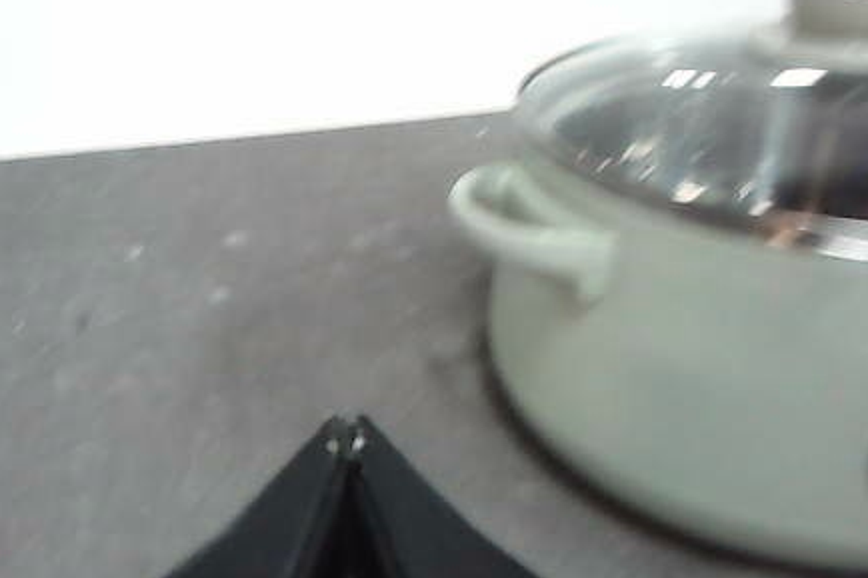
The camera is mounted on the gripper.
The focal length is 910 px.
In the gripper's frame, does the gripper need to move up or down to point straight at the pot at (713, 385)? It's down.
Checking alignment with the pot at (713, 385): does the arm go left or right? Easy: right.
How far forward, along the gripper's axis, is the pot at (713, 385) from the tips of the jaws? Close to 15 cm.
